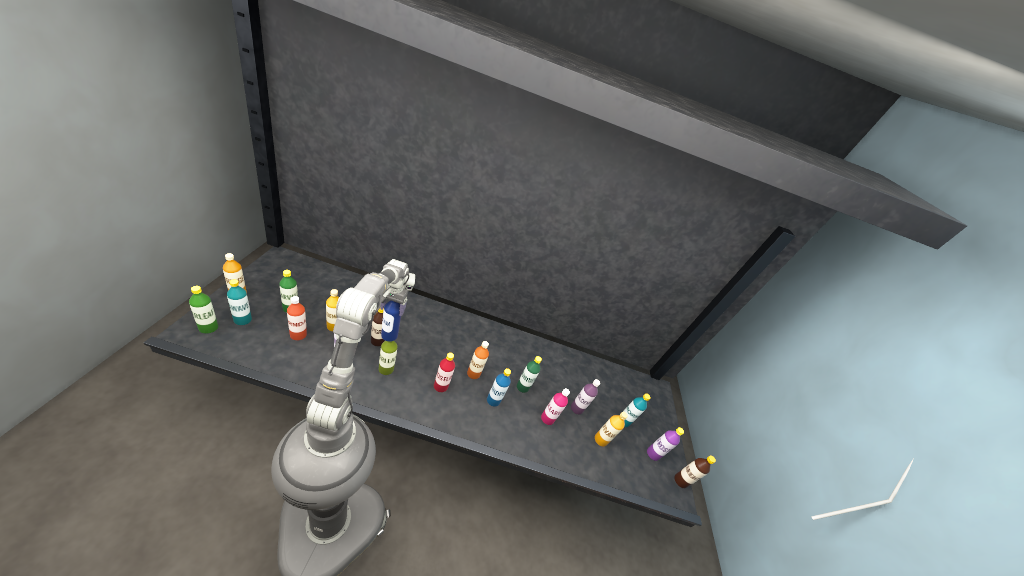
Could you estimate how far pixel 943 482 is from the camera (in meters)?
1.538

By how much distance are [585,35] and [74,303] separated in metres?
3.340

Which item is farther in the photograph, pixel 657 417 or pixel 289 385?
pixel 657 417

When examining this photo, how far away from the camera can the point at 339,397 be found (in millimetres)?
1138

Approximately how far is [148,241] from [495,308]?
2.158m

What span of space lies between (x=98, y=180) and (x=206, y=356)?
116.6cm

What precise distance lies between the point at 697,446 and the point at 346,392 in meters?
2.950

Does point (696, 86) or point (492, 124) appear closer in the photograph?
point (492, 124)

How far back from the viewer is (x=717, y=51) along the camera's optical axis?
236.4cm

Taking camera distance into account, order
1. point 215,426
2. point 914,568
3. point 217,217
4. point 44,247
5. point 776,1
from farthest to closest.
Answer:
1. point 217,217
2. point 215,426
3. point 44,247
4. point 914,568
5. point 776,1

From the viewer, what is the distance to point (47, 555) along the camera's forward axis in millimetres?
1616

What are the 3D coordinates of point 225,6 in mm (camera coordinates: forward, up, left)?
(2223, 1690, 1720)

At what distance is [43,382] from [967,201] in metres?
4.785

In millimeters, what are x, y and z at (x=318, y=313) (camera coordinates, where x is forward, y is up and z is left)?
(1997, -137, 1043)

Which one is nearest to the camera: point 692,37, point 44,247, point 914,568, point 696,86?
point 914,568

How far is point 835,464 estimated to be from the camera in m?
1.969

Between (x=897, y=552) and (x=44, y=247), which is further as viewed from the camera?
(x=44, y=247)

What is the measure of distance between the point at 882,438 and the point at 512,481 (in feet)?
6.522

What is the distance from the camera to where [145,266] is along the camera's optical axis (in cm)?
230.0

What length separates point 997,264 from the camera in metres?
1.610

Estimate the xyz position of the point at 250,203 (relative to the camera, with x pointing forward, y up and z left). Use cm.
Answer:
(300.5, 68.6, 212.2)

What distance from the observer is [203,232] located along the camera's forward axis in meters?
2.645

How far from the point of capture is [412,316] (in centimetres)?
217.8
